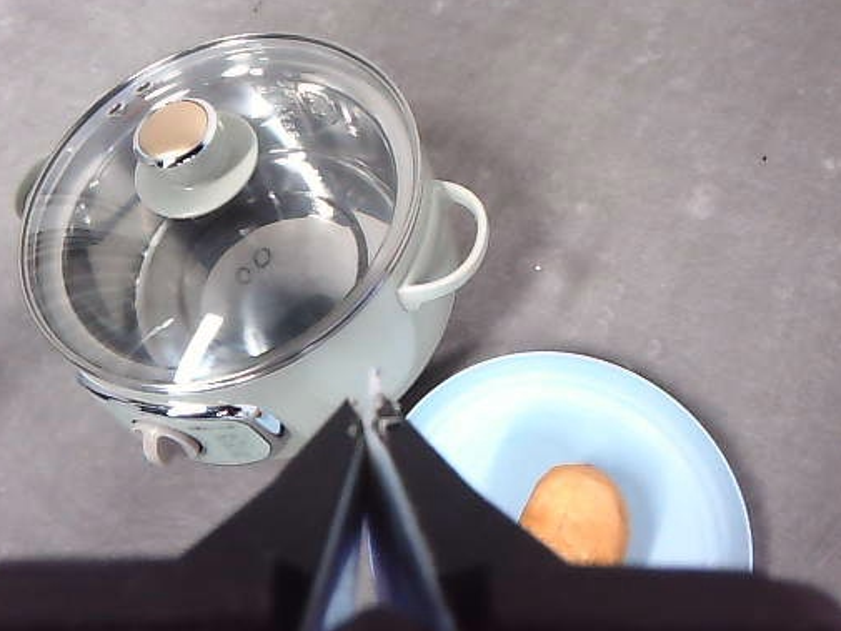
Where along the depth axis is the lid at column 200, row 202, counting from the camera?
39.4 cm
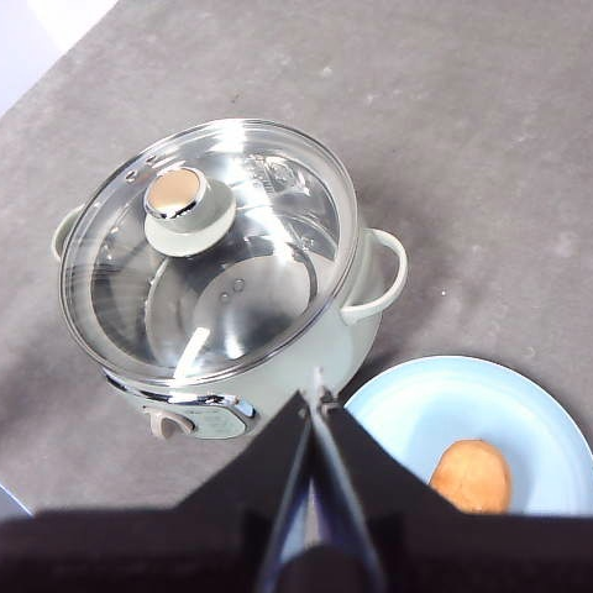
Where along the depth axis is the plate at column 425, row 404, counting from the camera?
45.7 cm
